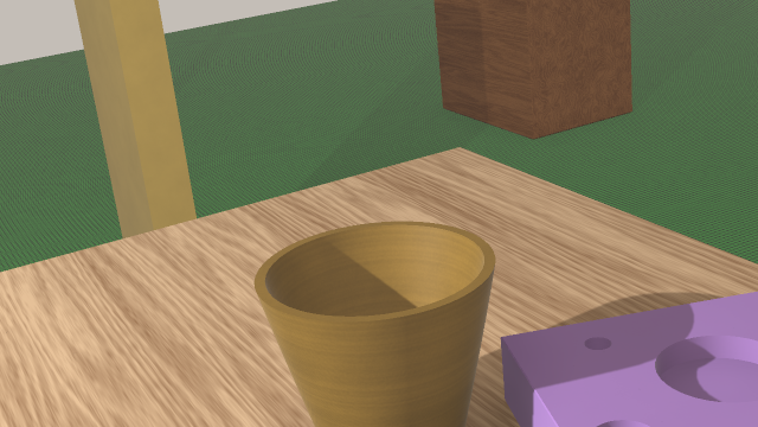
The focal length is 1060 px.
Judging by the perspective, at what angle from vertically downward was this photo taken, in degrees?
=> 69
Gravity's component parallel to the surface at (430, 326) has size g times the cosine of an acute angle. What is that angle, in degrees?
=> 12
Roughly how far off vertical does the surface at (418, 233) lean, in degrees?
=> 12
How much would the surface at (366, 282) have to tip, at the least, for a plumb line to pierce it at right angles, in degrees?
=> 77
